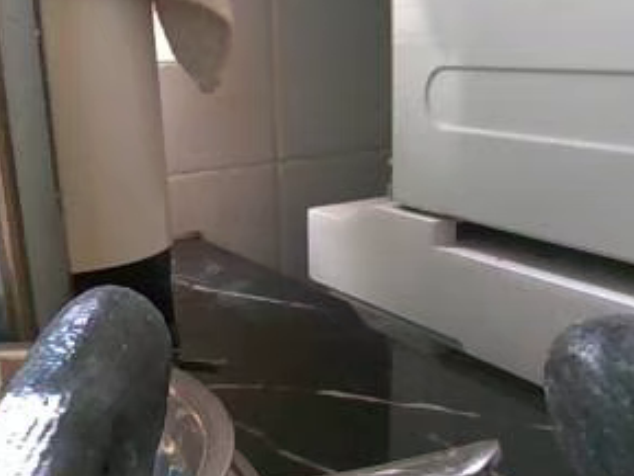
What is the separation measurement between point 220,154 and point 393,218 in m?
0.191

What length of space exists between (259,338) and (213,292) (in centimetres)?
8.4

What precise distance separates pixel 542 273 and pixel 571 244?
2.8cm

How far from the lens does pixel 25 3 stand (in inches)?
12.28

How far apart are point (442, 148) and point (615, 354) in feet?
1.319

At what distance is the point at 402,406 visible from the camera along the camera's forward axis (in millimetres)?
354

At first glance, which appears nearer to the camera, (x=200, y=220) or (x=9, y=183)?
(x=9, y=183)

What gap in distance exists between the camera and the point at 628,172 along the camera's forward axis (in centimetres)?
38.0

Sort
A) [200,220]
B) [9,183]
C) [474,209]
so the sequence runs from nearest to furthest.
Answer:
[9,183], [474,209], [200,220]

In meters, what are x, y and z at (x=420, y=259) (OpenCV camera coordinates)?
(0.058, 0.012, 0.502)

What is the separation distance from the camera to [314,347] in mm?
417

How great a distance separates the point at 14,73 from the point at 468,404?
0.215m

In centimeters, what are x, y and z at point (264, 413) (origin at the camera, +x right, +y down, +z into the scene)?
(-2.1, 7.0, 34.8)

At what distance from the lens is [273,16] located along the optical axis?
664 mm

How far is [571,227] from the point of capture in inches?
16.12

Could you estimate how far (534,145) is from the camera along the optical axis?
1.395 ft

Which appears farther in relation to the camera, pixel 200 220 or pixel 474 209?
pixel 200 220

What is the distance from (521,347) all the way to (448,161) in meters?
0.107

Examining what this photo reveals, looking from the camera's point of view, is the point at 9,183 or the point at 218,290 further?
the point at 218,290

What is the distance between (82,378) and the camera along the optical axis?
73mm

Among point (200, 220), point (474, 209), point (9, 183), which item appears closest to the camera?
point (9, 183)

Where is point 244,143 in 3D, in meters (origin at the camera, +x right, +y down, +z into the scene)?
(-0.055, -0.072, 0.673)

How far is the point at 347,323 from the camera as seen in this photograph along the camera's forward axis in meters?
0.449
